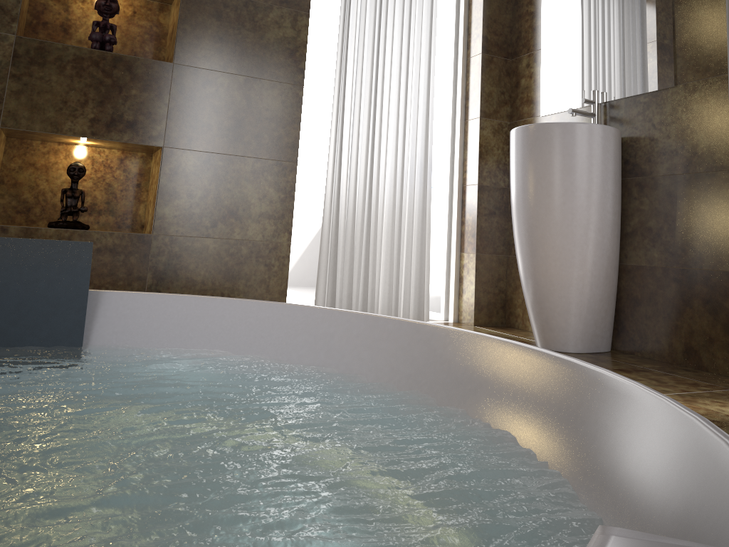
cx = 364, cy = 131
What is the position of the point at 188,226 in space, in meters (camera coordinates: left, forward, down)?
(0.73, 2.54, 0.39)

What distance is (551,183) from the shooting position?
2444 millimetres

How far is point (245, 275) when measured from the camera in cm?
261

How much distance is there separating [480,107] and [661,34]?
100cm

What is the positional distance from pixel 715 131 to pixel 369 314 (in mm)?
1588

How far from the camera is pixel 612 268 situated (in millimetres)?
2457

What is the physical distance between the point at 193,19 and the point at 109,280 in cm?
113

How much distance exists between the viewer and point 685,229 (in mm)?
2336

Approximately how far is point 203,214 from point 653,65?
1.97 m

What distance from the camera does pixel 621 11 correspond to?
2.75 meters

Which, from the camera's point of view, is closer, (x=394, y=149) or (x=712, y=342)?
(x=712, y=342)

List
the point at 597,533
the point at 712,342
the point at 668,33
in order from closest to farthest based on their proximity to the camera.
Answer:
the point at 597,533 → the point at 712,342 → the point at 668,33

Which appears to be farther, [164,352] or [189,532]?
[164,352]

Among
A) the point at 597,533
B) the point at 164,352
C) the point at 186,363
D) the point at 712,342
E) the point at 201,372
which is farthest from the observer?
the point at 712,342

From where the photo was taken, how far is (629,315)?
2510 millimetres

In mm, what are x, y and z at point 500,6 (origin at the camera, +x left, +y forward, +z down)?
(-763, 3445, -704)

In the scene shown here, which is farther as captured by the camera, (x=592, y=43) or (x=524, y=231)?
(x=592, y=43)

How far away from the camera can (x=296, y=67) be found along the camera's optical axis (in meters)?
2.85

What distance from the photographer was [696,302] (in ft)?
7.41

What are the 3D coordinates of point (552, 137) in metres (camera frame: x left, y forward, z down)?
(-0.75, 2.47, 0.02)

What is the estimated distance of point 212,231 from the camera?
2578mm

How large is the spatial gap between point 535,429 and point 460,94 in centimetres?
257

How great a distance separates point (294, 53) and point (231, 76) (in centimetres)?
32
